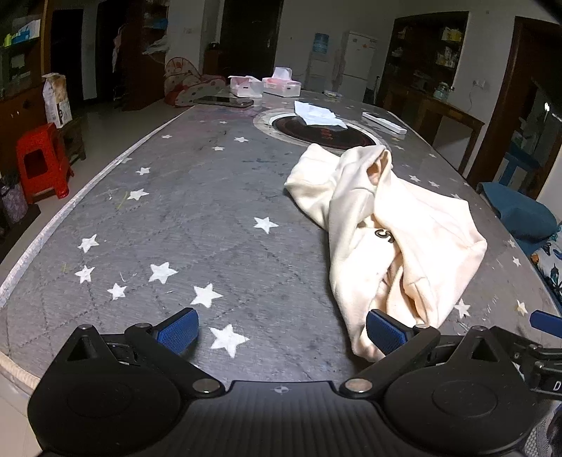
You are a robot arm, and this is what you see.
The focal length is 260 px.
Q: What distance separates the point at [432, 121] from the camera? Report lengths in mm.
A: Approximately 2497 mm.
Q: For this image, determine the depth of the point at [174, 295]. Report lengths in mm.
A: It's roughly 183 mm from the lens.
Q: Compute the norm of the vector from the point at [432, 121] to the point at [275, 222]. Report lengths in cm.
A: ~323.6 cm
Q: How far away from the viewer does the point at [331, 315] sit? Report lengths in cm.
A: 19.0 cm.
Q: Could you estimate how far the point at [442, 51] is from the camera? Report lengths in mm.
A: It's about 2201 mm away.
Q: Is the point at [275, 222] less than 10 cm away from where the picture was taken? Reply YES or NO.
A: NO
